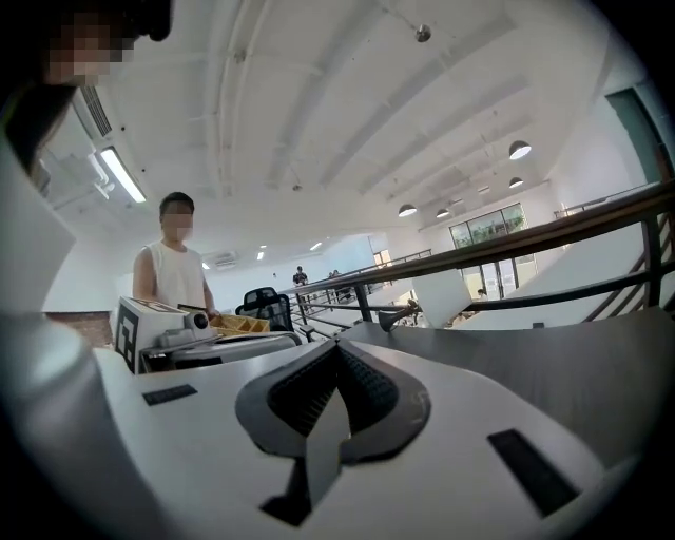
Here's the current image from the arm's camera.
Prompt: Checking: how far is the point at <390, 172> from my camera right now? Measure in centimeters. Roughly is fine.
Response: ~388cm

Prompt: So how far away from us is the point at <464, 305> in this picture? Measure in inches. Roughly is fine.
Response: ~18in

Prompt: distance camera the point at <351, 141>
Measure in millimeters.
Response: ~2860mm

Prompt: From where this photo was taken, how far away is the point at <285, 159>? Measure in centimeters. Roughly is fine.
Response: ~272cm

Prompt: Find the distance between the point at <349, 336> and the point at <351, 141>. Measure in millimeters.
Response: ~3635mm

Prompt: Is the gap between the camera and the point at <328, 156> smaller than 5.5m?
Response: yes

